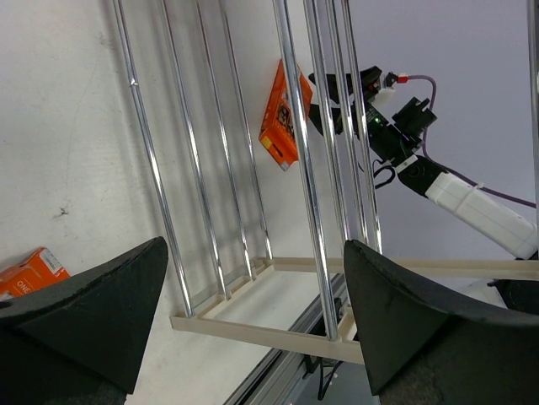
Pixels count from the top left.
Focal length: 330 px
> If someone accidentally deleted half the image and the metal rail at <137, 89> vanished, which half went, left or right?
left
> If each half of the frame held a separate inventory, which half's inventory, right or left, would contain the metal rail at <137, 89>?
left
